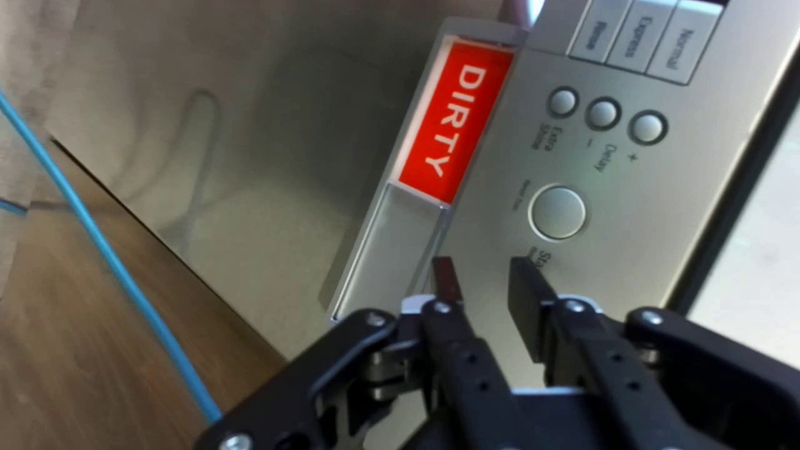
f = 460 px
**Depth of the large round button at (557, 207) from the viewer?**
about 0.191 m

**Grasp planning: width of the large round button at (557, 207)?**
about 0.022 m

